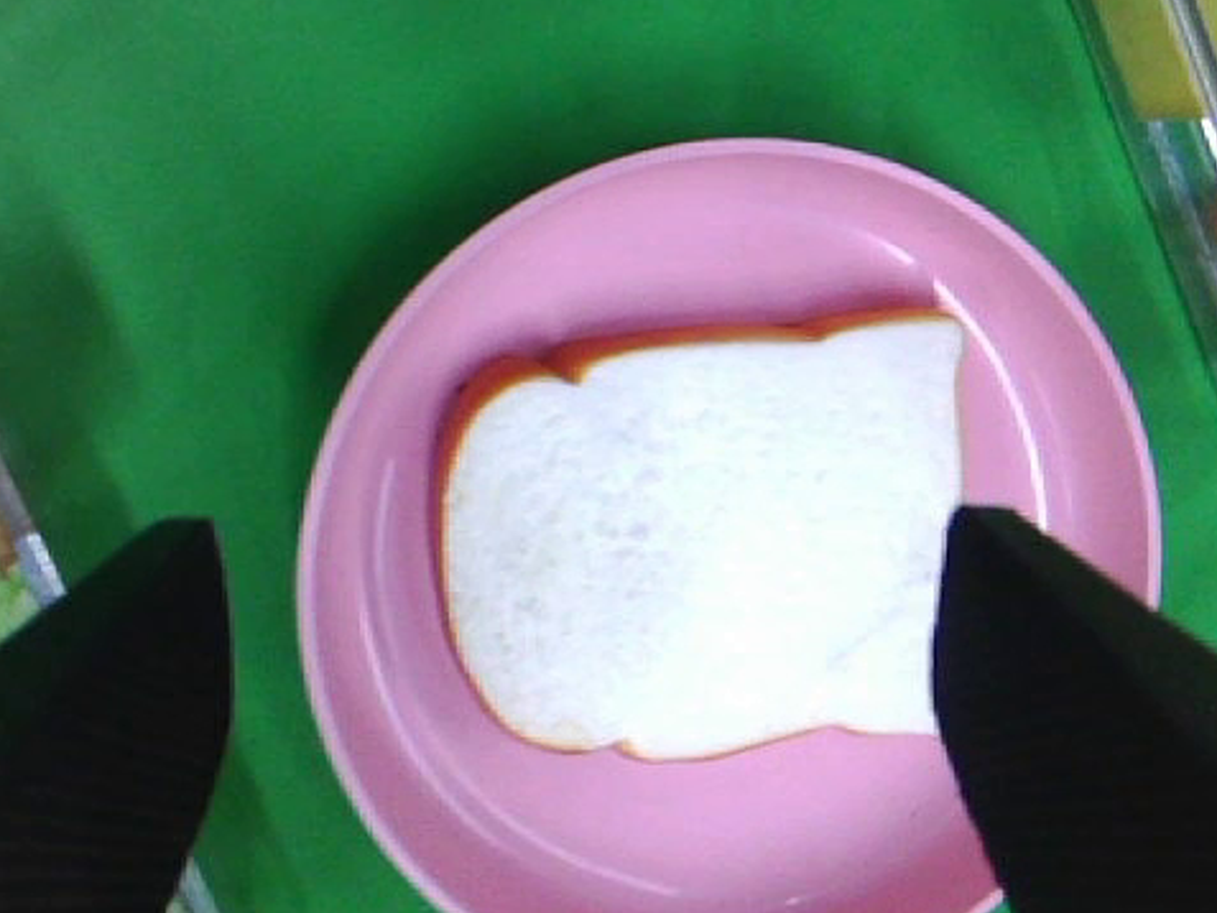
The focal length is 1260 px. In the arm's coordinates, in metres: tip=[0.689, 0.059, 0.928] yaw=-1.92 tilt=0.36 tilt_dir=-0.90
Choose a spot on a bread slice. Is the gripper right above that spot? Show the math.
Bread slice: at (692, 518)
Spot straight below the gripper: (418, 362)
Offset right in the image ≈ 0.065 m
Offset up in the image ≈ -0.037 m
Image right, in the arm's axes = (cos(yaw), sin(yaw)) = (cos(-1.92), sin(-1.92)) = (-0.342, -0.940)
Image up, in the arm's axes = (-sin(yaw), cos(yaw)) = (0.940, -0.342)
Move = offset right × image right + offset up × image up = 0.065 × (-0.342, -0.940) + (-0.037) × (0.940, -0.342) = (-0.057, -0.048) m
Goal = tip + move = (0.689, 0.059) + (-0.057, -0.048) = (0.632, 0.011) m
Distance to move = √((-0.057)² + (-0.048)²) = 0.075 m
Lined up (within 0.02 m)? 0.075 ≥ 0.02, so no
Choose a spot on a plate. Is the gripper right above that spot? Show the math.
Plate: at (817, 835)
Spot straight below the gripper: (418, 362)
Offset right in the image ≈ 0.105 m
Offset up in the image ≈ -0.126 m
Image right, in the arm's axes = (cos(yaw), sin(yaw)) = (cos(-1.92), sin(-1.92)) = (-0.342, -0.940)
Image up, in the arm's axes = (-sin(yaw), cos(yaw)) = (0.940, -0.342)
Move = offset right × image right + offset up × image up = 0.105 × (-0.342, -0.940) + (-0.126) × (0.940, -0.342) = (-0.154, -0.056) m
Goal = tip + move = (0.689, 0.059) + (-0.154, -0.056) = (0.535, 0.003) m
Distance to move = √((-0.154)² + (-0.056)²) = 0.164 m
Lined up (within 0.02 m)? 0.164 ≥ 0.02, so no
